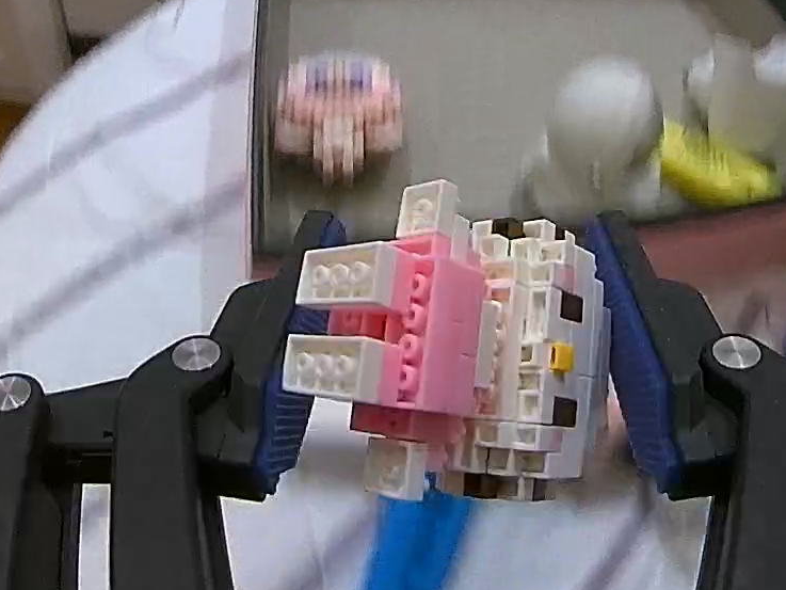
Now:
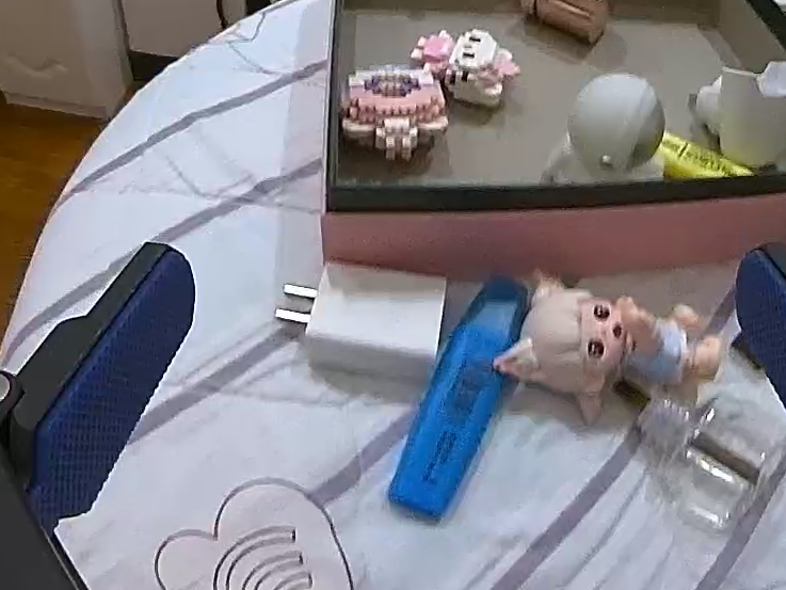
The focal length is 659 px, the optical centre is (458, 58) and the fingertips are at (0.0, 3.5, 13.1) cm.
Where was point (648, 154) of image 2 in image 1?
[645, 158]
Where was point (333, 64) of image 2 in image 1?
[259, 66]
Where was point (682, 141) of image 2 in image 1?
[675, 133]
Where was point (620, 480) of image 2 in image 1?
[628, 564]
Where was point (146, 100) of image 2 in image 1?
[52, 110]
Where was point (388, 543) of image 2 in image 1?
out of view
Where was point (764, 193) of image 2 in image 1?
[779, 201]
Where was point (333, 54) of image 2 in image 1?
[259, 54]
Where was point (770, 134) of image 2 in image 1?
[767, 116]
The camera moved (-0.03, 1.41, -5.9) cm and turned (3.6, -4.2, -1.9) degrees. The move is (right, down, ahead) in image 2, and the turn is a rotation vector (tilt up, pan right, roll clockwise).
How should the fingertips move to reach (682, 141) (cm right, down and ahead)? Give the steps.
Match in image 1: (675, 133)
Lens distortion: small
With the camera's turn undone = (675, 133) rotated by (-3.6, 4.2, 1.9) degrees = (729, 186)
Shift in x = 729 - 682 = 47 px
Pixels from centre = 729 - 458 = 271 px
Depth = (focal length * move right - pixels from centre * move ahead) / shift = (659 * (-0.03) - 271 * (-5.9)) / 47 = (-19.77 - (-1598.9)) / 47 = 1579.13 / 47 = 33.6 cm
Right of the camera ≈ 12.0 cm
Down from the camera ≈ 4.4 cm
From the fingertips = (right, down, depth) - fingertips = (12.0, 4.4, 33.6) - (0.0, 3.5, 13.1) = (12.0, 0.9, 20.5) cm
Between the fingers? no
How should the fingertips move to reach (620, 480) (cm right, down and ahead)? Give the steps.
Match in image 1: (628, 564)
Lens distortion: too large to triangulate
Depth by eye ≈ 20.1 cm
Right of the camera ≈ 6.0 cm
Down from the camera ≈ 15.5 cm
From the fingertips = (right, down, depth) - fingertips = (6.0, 15.5, 20.1) - (0.0, 3.5, 13.1) = (6.0, 12.0, 7.0) cm
Between the fingers? no
